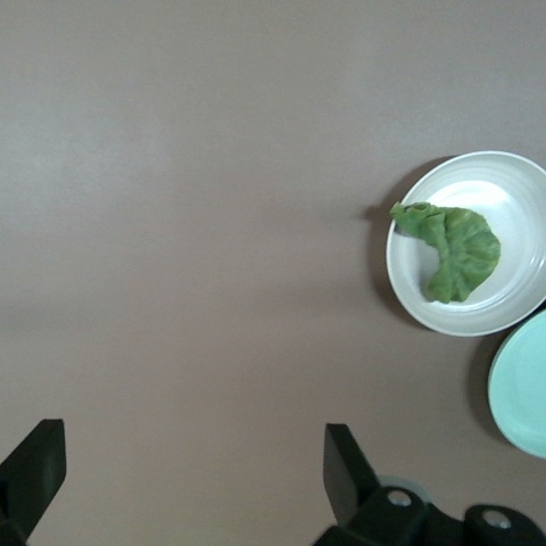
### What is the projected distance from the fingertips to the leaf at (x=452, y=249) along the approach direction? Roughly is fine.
Approximately 0.32 m

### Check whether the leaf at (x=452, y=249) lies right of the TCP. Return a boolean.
True

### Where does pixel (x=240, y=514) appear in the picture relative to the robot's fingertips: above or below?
Below

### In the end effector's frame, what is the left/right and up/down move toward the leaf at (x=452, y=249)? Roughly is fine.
0.26 m right; 0.07 m up

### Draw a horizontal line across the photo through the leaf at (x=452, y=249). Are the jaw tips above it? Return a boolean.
False

